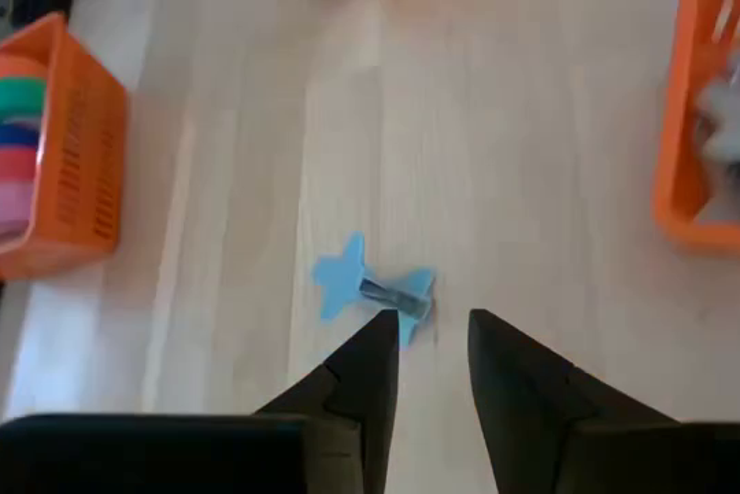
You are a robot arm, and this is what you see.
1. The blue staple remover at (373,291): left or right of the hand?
left
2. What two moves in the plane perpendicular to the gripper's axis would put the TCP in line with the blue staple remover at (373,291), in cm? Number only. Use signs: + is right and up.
(-1.9, -3.4)
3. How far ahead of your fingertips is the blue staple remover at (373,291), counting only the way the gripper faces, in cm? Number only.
9.5
